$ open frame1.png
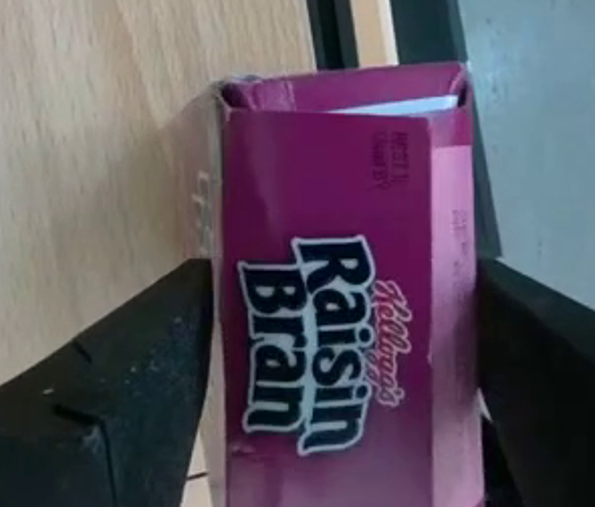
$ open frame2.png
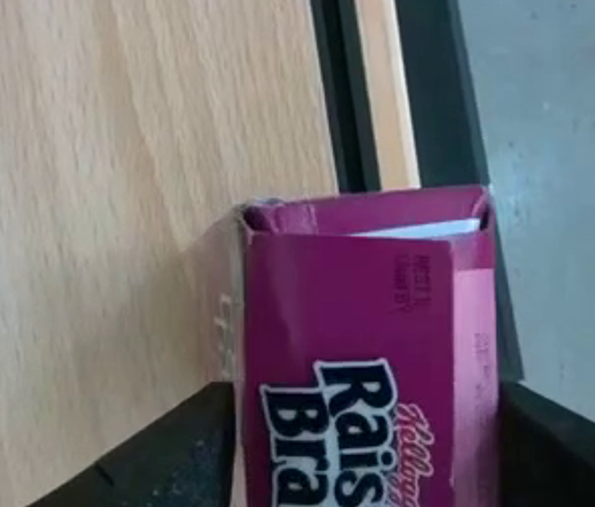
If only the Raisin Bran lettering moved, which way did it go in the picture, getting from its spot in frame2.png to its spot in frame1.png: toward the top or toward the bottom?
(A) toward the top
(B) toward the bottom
A
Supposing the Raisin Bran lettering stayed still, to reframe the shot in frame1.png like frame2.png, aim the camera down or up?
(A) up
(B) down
A
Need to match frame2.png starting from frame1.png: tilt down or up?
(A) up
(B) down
A
